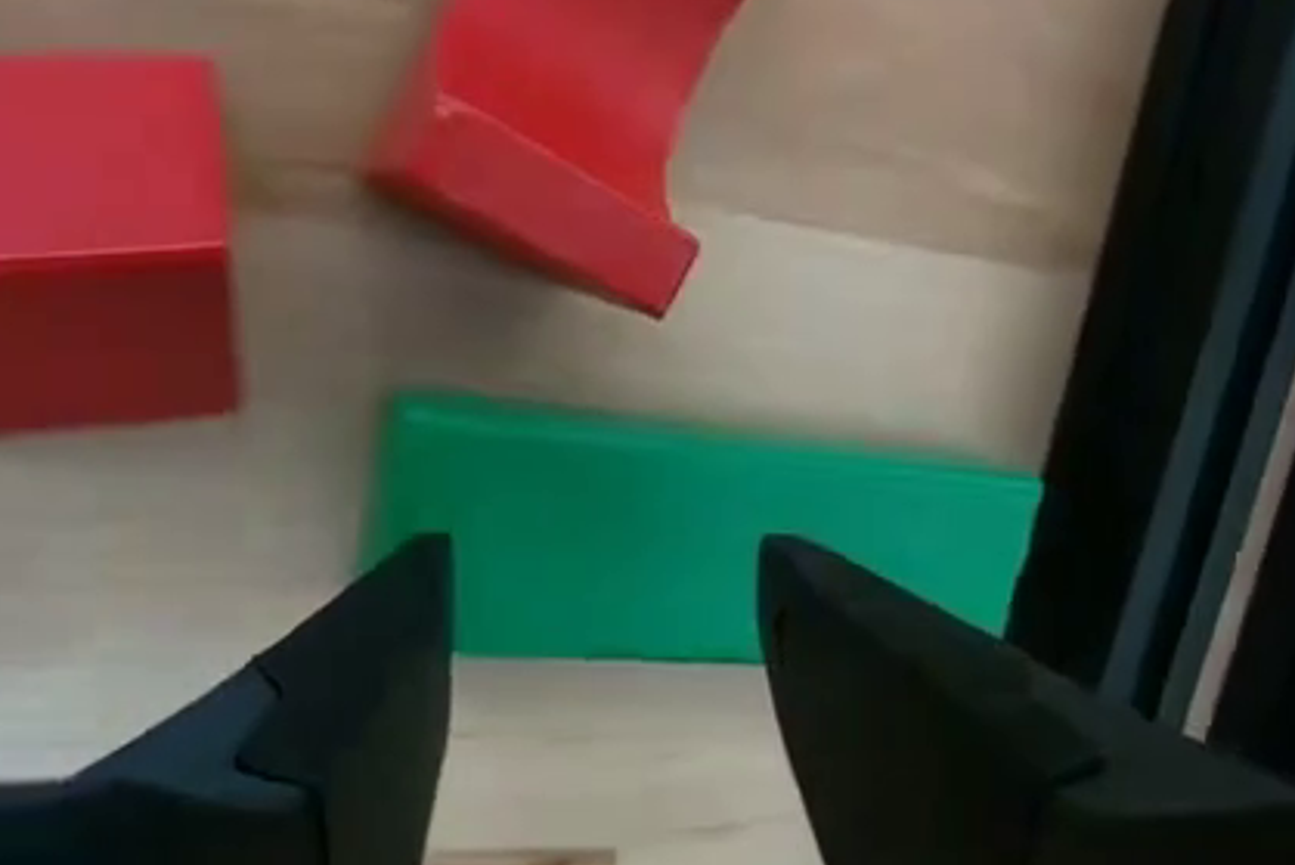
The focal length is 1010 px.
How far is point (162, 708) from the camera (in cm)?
13.1
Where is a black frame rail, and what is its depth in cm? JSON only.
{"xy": [1287, 323], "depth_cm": 15.8}
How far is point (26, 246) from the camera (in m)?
0.093
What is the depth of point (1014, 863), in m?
0.061
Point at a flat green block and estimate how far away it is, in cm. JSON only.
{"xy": [698, 522], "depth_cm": 13.6}
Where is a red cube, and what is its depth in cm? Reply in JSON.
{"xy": [54, 240], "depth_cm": 9.4}
